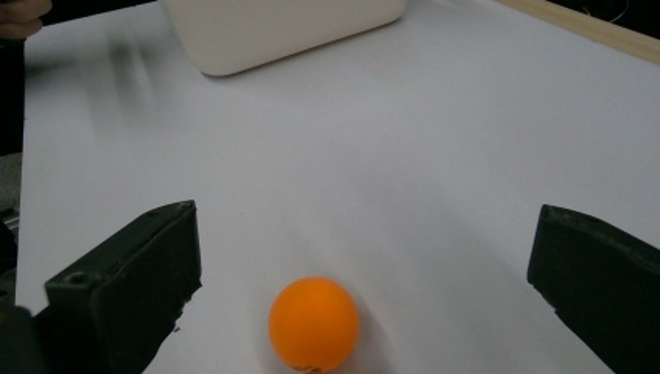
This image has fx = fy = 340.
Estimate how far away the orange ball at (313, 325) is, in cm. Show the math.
Real span: about 3.8 cm
Edge pixels: (270, 325), (358, 325)
Span in the image = 358 - 270 = 88 px
Distance = focal length * real span / span in the image = 340 * 3.8 / 88 = 14.7 cm
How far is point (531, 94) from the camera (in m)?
0.276
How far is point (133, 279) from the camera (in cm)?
6.4
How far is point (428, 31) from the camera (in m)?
0.358
